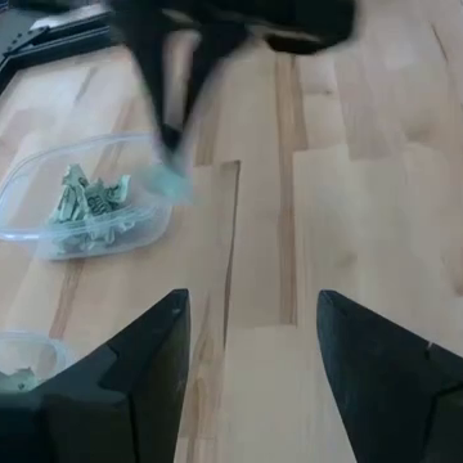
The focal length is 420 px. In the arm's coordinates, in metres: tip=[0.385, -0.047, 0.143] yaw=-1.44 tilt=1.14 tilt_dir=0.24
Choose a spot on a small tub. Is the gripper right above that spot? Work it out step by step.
Small tub: at (115, 156)
Spot straight below the gripper: (300, 462)
Error right in the image ≈ -0.141 m
Error up in the image ≈ 0.277 m
Image right, in the arm's axes = (cos(yaw), sin(yaw)) = (cos(-1.44), sin(-1.44)) = (0.130, -0.991)
Image up, in the arm's axes = (-sin(yaw), cos(yaw)) = (0.991, 0.130)
Move = error right × image right + error up × image up = -0.141 × (0.130, -0.991) + 0.277 × (0.991, 0.130) = (0.256, 0.176) m
New position = tip + move = (0.385, -0.047) + (0.256, 0.176) = (0.641, 0.129) m
Distance to move = √(0.256² + 0.176²) = 0.311 m
Lined up (within 0.02 m)? 0.311 ≥ 0.02, so no
